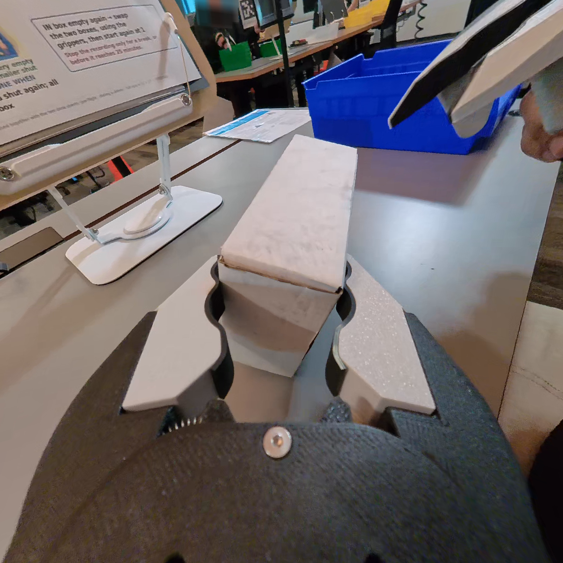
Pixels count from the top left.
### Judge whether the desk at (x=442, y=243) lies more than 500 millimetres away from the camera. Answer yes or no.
No

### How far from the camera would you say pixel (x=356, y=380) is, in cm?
6.7 centimetres

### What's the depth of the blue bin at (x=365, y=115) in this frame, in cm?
38.5 centimetres

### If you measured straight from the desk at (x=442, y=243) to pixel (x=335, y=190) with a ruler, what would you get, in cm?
16.8 centimetres

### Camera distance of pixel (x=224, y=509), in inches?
1.6 inches

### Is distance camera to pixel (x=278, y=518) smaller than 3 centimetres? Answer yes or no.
No

